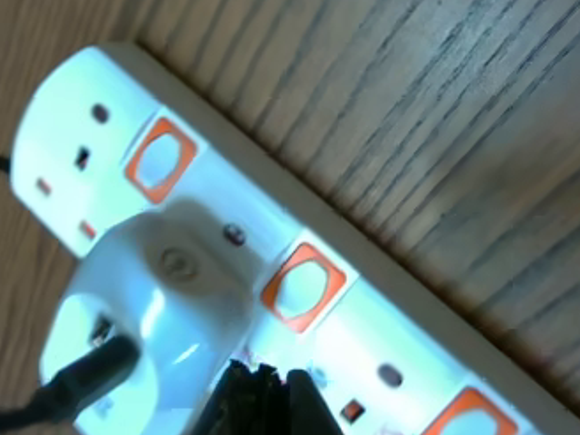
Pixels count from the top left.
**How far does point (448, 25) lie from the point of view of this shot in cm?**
~13.6 centimetres

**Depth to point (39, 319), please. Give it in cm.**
~26.3 centimetres

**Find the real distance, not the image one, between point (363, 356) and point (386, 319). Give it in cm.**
~1.2 centimetres

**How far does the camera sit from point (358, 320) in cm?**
~15.1 centimetres

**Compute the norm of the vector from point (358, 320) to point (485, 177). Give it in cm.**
~4.9 centimetres

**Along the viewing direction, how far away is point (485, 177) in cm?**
~14.4 centimetres

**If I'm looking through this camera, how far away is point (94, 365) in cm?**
~13.4 centimetres

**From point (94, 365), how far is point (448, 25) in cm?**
~11.6 centimetres

